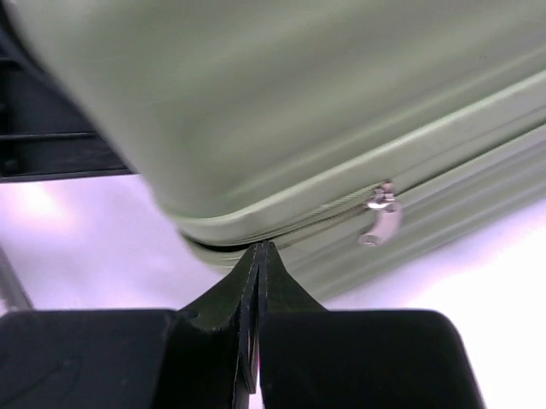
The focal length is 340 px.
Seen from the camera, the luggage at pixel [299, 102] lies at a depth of 4.7 inches.
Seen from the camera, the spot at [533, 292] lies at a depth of 8.8 inches.
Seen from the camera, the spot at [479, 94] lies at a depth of 5.5 inches.
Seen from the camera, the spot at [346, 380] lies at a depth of 1.2 inches.
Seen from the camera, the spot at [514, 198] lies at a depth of 9.1 inches.
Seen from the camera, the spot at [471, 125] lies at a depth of 5.8 inches.
